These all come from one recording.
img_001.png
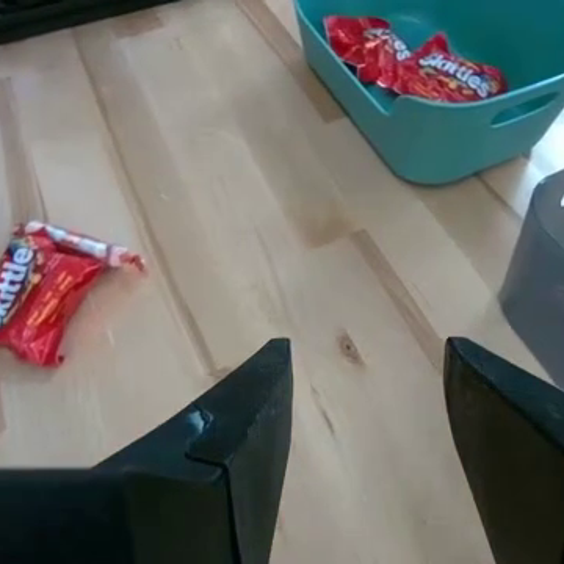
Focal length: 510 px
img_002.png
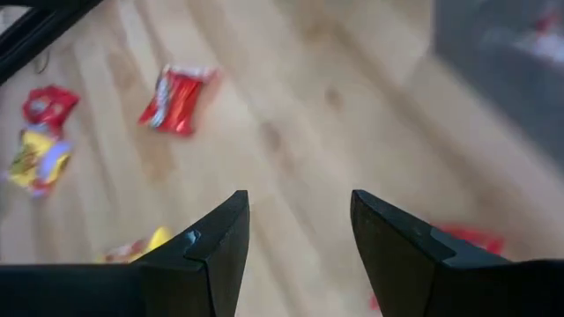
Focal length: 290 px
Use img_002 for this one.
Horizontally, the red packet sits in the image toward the left.
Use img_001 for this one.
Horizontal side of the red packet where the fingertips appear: right
